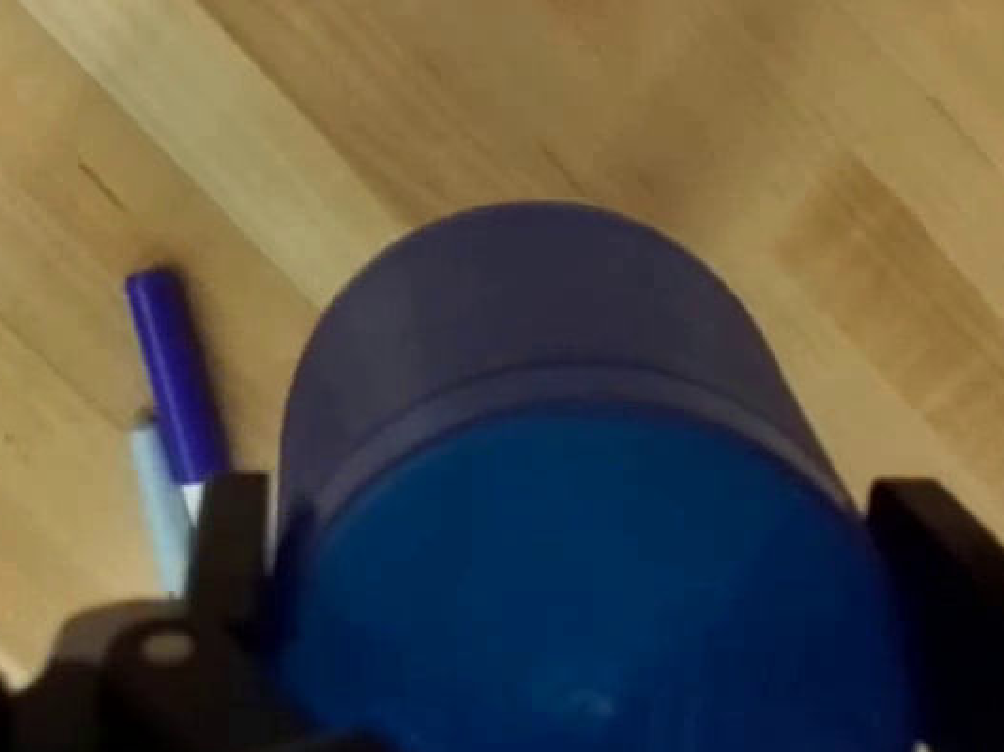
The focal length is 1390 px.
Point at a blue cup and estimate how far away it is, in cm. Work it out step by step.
Position in the image: (586, 595)
Opposite edges: (281, 524), (870, 544)
Apparent size = √((870 - 281)² + (544 - 524)²) = 589 px
Actual size ≈ 5.7 cm
Distance from the camera = focal length · actual size / apparent size = 1390 · 5.7 / 589 = 13.5 cm
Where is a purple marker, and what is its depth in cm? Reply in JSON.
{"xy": [156, 296], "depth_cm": 29.1}
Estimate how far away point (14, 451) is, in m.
0.306
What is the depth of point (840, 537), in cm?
13.2
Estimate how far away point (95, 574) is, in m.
0.311
